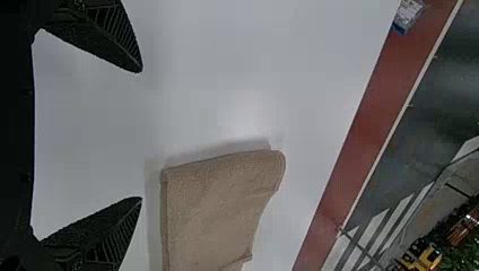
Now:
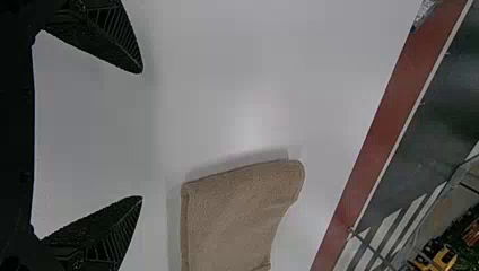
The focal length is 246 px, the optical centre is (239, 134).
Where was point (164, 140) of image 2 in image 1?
[143, 125]
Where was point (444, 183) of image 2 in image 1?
[431, 183]
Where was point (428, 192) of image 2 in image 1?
[415, 192]
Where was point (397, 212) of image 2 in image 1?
[385, 212]
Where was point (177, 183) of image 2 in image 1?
[157, 169]
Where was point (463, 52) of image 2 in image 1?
[449, 57]
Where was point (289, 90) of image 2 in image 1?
[270, 80]
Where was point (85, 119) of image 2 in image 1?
[61, 99]
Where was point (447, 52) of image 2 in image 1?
[435, 56]
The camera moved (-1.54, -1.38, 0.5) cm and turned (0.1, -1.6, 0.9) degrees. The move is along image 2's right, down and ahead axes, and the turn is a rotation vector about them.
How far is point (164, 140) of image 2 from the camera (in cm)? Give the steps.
Match in image 1: (143, 125)
Lens distortion: small
With the camera's turn undone = (143, 125) rotated by (-0.1, 1.6, -0.9) degrees = (151, 127)
Disparity in x = 151 − 164 = -13 px
Pixels from centre = 151 − 239 = -88 px
Depth = (focal length × move right − pixels from centre × move ahead) ÷ disparity = (246 × (-1.54) − (-88) × 0.5) ÷ (-13) = (-378.84 − (-44)) ÷ (-13) = -334.84 ÷ (-13) = 25.8 cm
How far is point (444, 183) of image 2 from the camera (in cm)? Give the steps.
Match in image 1: (431, 183)
Lens distortion: small
With the camera's turn undone = (431, 183) rotated by (-0.1, 1.6, -0.9) degrees = (443, 181)
Disparity in y = 181 − 183 = -2 px, too small to triangulate
Depth by eye ≈ 488.6 cm
